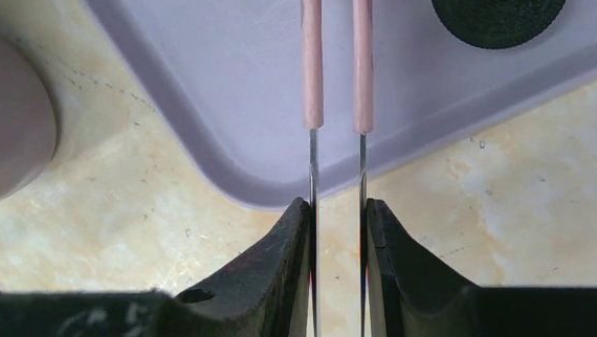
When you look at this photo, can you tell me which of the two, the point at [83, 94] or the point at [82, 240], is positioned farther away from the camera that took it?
the point at [82, 240]
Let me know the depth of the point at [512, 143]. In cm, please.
about 17.2 cm
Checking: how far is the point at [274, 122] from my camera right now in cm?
about 19.3 cm
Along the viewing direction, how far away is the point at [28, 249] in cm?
about 26.7 cm
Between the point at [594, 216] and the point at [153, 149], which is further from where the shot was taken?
the point at [153, 149]
